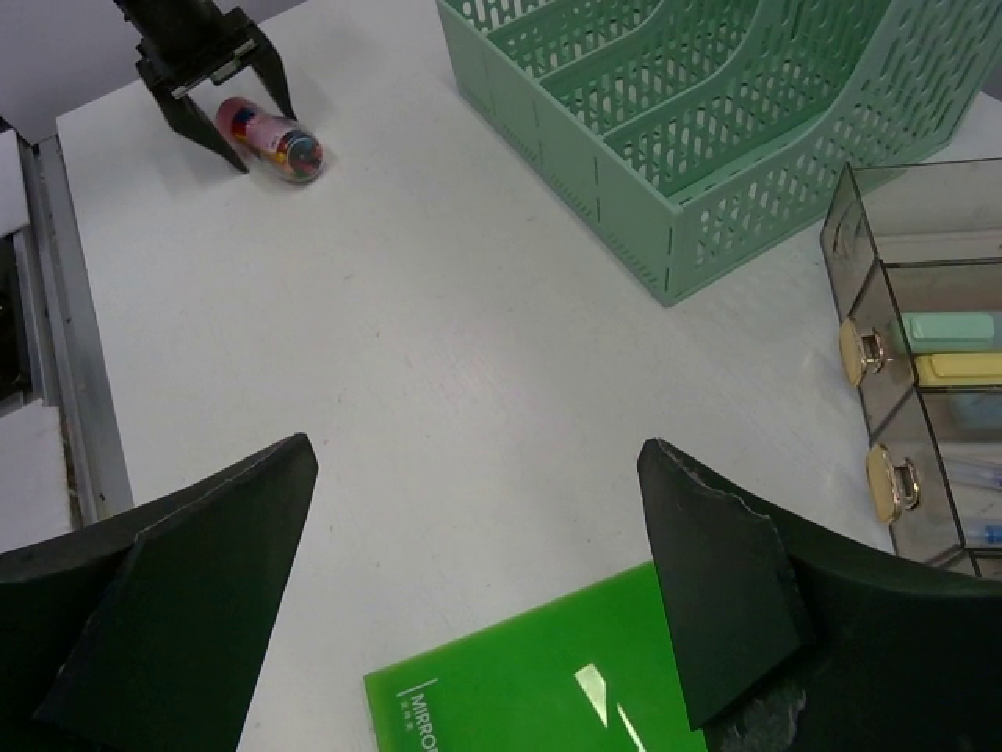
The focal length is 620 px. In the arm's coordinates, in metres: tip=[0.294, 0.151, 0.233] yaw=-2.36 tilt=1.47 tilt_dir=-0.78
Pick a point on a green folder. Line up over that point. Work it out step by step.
Green folder: pixel (575, 674)
Spot straight below the gripper: (547, 633)
Offset right in the image ~ 0.014 m
Offset up in the image ~ -0.020 m
Image right, in the arm's axes = (cos(yaw), sin(yaw)) = (cos(-2.36), sin(-2.36)) = (-0.710, -0.704)
Image up, in the arm's axes = (-sin(yaw), cos(yaw)) = (0.704, -0.710)
Move = offset right * image right + offset up * image up = 0.014 * (-0.710, -0.704) + (-0.020) * (0.704, -0.710) = (-0.024, 0.004) m
Goal = tip + move = (0.294, 0.151) + (-0.024, 0.004) = (0.270, 0.155) m
Distance to move = sqrt((-0.024)**2 + 0.004**2) = 0.024 m
Lined up to begin with (within 0.02 m)? 0.024 >= 0.02, so no
